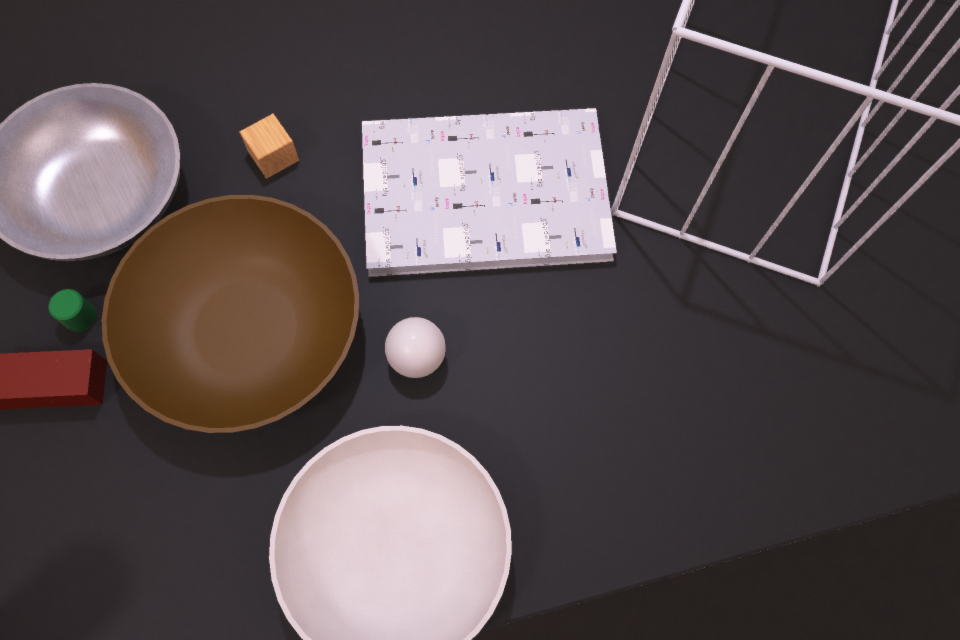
| depth of the bowl seen at (390, 540) | 21.2 inches |
| the block seen at (269, 145) camera depth | 23.9 inches |
| the cylinder seen at (72, 310) depth from viewpoint | 22.2 inches |
| sensor-to-spot at pixel (490, 631) distance | 46.4 inches |
| the spot at pixel (697, 16) z-depth | 27.0 inches |
| lens-to-spot at pixel (149, 388) distance | 21.4 inches |
| depth at the spot at pixel (433, 359) | 21.7 inches |
| the spot at pixel (440, 554) observed depth | 21.1 inches |
